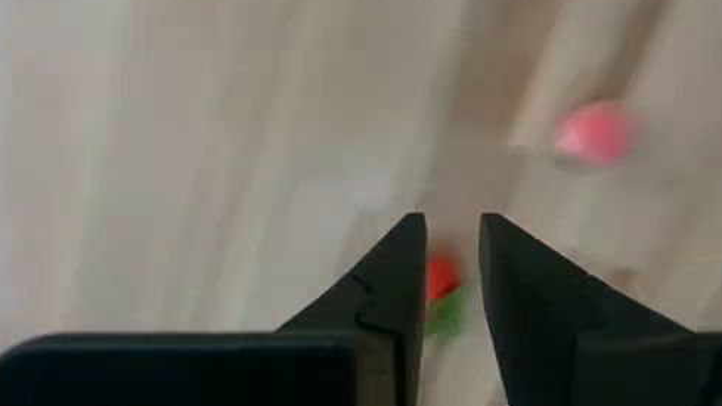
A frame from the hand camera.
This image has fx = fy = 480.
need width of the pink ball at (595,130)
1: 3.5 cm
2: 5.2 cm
1: 3.5 cm
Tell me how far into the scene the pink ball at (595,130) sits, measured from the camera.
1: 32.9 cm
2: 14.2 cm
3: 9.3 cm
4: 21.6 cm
4: 21.6 cm
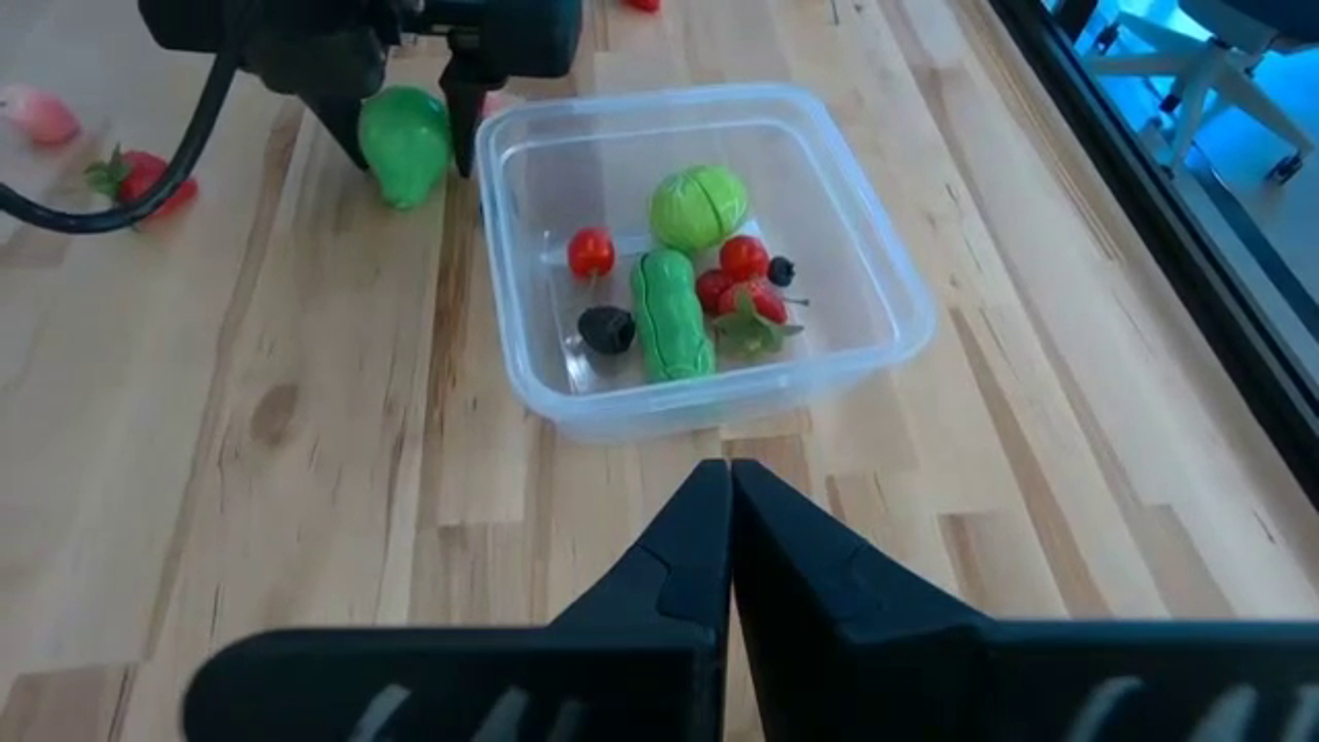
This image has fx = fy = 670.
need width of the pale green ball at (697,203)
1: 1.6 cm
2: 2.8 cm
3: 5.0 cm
3: 5.0 cm
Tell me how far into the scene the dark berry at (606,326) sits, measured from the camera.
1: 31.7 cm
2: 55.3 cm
1: 31.7 cm
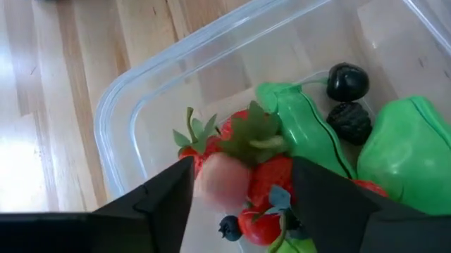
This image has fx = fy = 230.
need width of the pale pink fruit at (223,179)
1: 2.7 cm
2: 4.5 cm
1: 2.7 cm
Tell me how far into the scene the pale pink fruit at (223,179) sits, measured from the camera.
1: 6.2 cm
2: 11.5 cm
2: 11.5 cm
